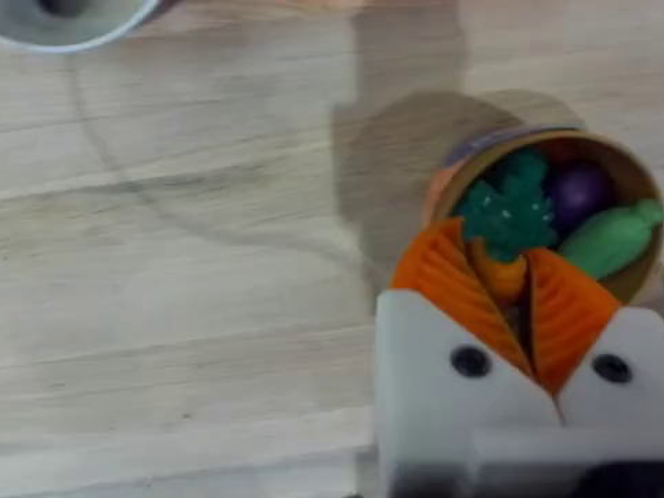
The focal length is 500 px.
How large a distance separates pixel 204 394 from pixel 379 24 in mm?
319

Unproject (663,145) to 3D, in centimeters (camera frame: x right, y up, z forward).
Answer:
(24.9, 7.8, 36.6)

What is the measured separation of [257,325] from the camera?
16.08 inches

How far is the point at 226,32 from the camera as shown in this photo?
35.2 cm

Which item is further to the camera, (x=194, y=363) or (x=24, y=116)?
(x=194, y=363)

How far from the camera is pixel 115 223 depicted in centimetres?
38.8

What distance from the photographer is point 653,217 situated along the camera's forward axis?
0.935ft

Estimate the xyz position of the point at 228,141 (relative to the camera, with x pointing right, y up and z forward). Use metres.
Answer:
(-0.074, 0.078, 0.371)

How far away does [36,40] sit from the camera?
304mm

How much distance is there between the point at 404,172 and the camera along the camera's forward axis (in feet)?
1.23

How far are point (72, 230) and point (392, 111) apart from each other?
10.00 inches

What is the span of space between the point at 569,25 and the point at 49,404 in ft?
1.63

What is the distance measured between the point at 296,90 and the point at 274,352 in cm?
20.5

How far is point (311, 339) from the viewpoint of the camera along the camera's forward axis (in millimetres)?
412

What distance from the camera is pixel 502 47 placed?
350 mm

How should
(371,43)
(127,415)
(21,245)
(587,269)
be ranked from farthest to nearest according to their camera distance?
1. (127,415)
2. (21,245)
3. (371,43)
4. (587,269)

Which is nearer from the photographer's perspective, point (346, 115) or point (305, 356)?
point (346, 115)
